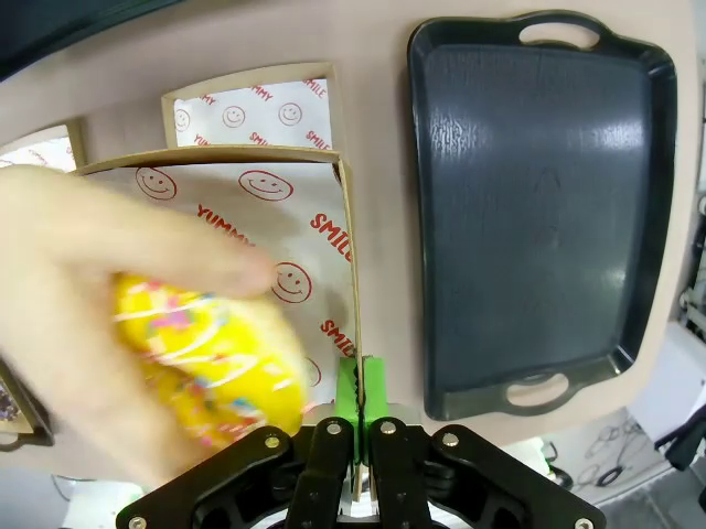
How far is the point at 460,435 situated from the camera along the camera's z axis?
0.317 ft

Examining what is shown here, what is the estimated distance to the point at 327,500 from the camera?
73mm

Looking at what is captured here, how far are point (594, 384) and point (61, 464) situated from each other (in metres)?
0.76

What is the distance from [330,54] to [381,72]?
0.04 metres

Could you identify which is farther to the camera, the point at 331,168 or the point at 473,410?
the point at 473,410

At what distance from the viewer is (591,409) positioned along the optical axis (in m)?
0.48

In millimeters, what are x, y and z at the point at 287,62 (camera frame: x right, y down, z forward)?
(-54, -160, 272)

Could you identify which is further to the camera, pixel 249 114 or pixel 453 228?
pixel 453 228

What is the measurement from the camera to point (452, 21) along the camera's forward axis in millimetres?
251

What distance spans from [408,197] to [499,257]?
0.345ft

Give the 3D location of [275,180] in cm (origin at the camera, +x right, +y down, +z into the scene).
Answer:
(-2.7, -3.0, 12.5)

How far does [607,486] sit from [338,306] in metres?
3.17

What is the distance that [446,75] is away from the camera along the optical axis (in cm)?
28.7

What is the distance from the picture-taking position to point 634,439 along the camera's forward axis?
2.00 m

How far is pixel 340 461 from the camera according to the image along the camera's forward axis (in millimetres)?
87

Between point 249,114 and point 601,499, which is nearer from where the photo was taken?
point 249,114

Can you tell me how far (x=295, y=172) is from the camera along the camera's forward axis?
0.12 metres

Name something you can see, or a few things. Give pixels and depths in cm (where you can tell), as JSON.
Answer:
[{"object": "cardboard box", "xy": [275, 230], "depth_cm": 13.3}, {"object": "black tray", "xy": [539, 198], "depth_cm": 33.7}, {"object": "yellow donut", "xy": [210, 363]}]
